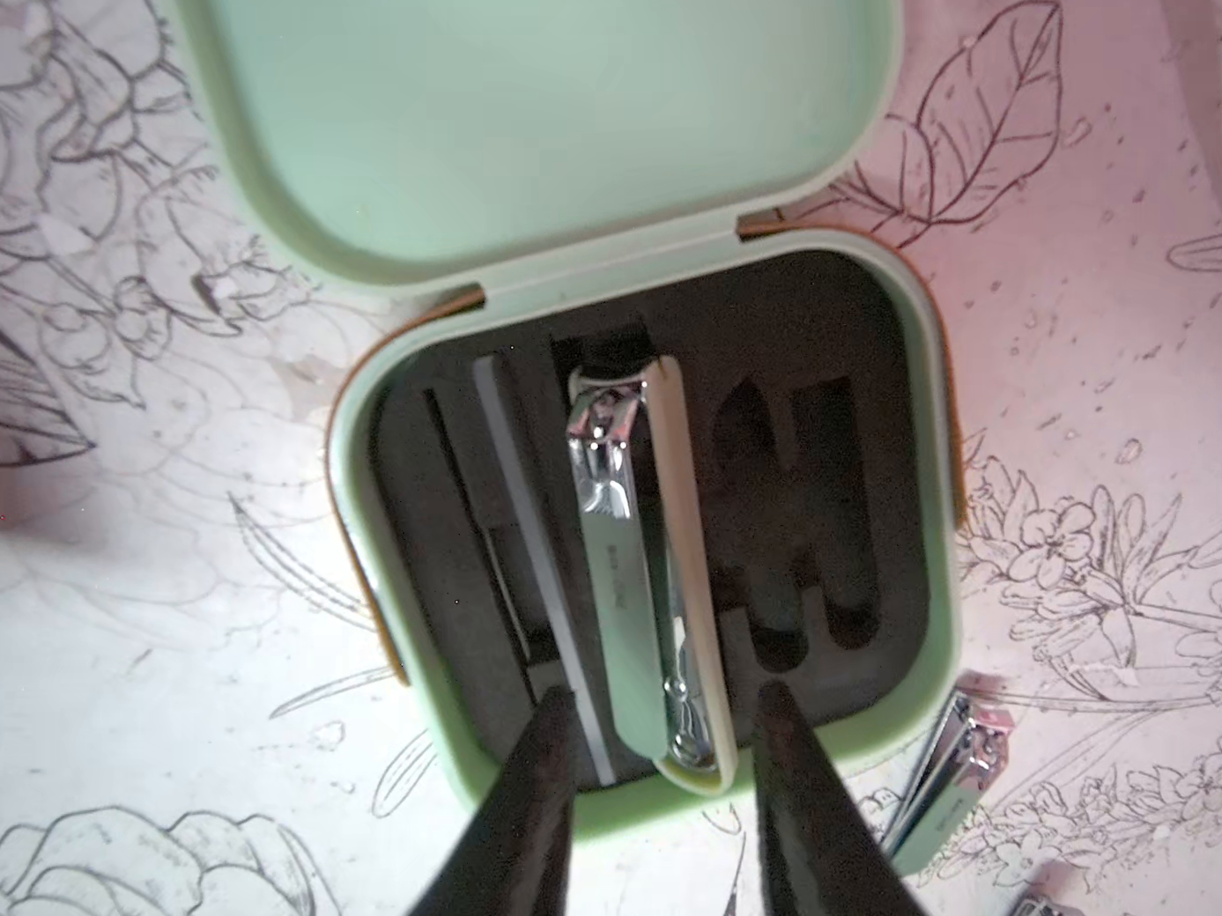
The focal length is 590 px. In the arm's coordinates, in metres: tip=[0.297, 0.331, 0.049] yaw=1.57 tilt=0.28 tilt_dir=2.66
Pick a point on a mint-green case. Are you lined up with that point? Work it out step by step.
Mint-green case: at (518, 73)
Spot straight below the gripper: (659, 650)
Gap right in the picture ≈ -0.022 m
Gap up in the picture ≈ 0.095 m
Picture right, in the arm's axes = (cos(yaw), sin(yaw)) = (cos(1.57), sin(1.57)) = (0.001, 1.000)
Picture up, in the arm's axes = (-sin(yaw), cos(yaw)) = (-1.000, 0.001)
Move = gap right × picture right + gap up × picture up = -0.022 × (0.001, 1.000) + 0.095 × (-1.000, 0.001) = (-0.095, -0.022) m
Target = tip + move = (0.297, 0.331) + (-0.095, -0.022) = (0.202, 0.309) m
Length of the move = √((-0.095)² + (-0.022)²) = 0.098 m
Lined up (within 0.02 m)? 0.098 ≥ 0.02, so no
